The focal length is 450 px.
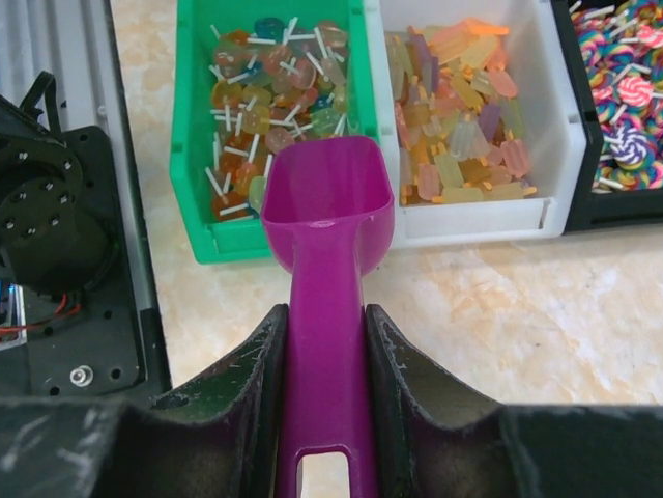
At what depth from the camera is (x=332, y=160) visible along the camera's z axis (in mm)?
225

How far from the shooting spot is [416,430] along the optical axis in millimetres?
58

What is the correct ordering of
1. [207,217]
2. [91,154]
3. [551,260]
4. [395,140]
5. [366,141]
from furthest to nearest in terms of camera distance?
[91,154]
[551,260]
[207,217]
[395,140]
[366,141]

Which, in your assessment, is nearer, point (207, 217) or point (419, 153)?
point (207, 217)

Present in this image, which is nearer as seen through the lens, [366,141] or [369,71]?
[366,141]

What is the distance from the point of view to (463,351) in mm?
299

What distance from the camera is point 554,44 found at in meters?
0.276

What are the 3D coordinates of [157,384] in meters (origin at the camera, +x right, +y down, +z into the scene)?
(-0.114, 0.089, 0.297)

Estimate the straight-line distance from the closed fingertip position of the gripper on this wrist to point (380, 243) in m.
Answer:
0.040

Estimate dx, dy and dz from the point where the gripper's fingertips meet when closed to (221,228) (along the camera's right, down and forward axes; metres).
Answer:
(-0.069, -0.034, 0.132)

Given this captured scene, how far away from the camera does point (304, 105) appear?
1.076 ft

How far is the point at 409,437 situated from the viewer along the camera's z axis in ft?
0.203

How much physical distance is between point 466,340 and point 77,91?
361 mm

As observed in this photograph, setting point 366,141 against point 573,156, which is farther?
point 573,156

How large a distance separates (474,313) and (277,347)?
0.753 ft

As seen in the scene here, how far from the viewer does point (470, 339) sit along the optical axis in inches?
11.86

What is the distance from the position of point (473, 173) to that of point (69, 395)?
0.304m

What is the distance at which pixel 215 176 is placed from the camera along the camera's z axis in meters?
0.294

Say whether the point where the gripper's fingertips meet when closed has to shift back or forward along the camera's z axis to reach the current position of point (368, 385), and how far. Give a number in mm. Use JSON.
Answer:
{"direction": "back", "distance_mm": 40}

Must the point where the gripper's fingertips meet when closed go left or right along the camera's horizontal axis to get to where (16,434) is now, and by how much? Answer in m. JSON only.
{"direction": "left", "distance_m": 0.023}

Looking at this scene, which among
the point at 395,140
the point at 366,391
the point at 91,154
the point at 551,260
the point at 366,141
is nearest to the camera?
the point at 366,391

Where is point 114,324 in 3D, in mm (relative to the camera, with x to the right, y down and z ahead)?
(-145, 50, 302)

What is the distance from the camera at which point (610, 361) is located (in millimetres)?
294

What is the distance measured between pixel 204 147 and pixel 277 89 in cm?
7.4

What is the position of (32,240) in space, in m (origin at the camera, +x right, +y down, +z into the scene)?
(-0.150, -0.004, 0.227)

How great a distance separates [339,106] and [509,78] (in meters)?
0.124

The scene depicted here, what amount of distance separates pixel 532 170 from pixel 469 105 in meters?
0.067
